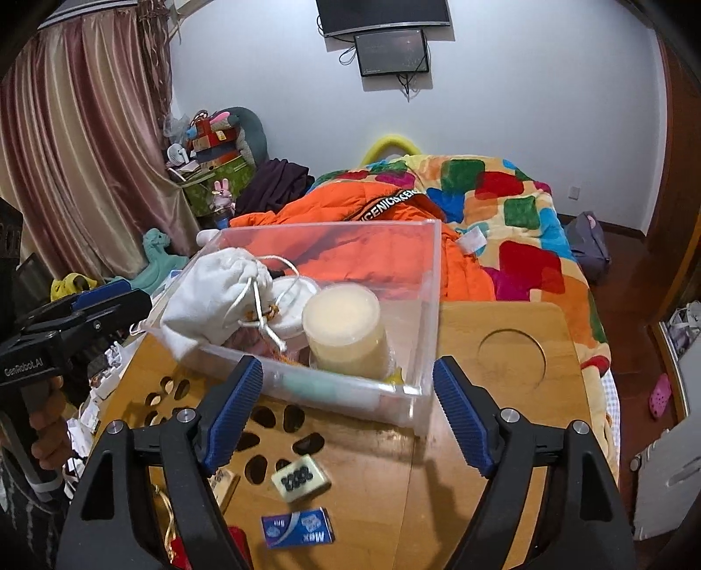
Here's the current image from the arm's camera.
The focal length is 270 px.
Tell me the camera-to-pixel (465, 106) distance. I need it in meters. Pixel (465, 106) sits about 1.20 metres away.
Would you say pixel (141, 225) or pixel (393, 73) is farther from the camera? pixel (141, 225)
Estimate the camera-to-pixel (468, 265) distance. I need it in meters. The camera is 0.40 metres from pixel (468, 265).
